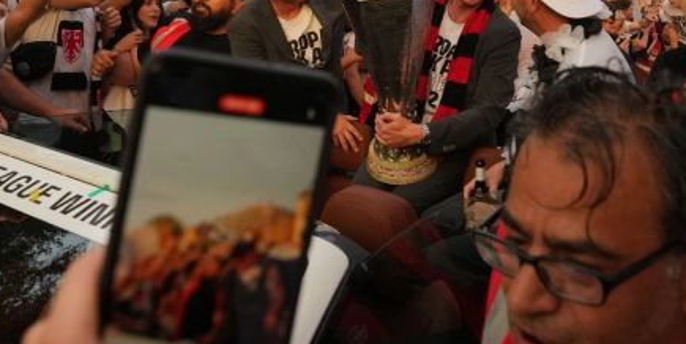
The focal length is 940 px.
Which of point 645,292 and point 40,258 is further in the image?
point 40,258

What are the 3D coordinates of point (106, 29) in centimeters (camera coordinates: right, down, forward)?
(-162, -98, 636)

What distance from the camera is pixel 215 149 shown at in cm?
74

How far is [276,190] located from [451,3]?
3.77m

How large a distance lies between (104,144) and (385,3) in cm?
114

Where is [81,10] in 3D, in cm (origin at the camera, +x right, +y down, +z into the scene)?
(-156, -96, 552)

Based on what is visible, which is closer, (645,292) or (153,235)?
(153,235)

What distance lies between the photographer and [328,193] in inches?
142

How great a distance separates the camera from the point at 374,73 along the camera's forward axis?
3662 mm

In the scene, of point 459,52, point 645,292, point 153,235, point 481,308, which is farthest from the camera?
point 459,52

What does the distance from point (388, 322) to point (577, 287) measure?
45cm

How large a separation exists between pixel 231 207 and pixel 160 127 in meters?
0.09

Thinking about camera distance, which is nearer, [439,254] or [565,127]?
[565,127]

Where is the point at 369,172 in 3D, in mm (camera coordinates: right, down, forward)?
(114, 2, 4014)

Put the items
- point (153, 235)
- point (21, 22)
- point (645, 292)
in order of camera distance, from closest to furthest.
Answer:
1. point (153, 235)
2. point (645, 292)
3. point (21, 22)

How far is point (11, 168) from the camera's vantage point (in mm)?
2472

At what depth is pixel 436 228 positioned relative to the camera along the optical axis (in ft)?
7.14

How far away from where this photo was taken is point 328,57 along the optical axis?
497cm

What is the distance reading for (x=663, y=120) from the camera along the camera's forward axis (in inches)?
66.8

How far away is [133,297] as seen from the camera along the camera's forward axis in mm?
731

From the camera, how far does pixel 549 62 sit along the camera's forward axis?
4.21 meters

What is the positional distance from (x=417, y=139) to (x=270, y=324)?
119 inches

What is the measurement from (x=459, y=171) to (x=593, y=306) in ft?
8.28
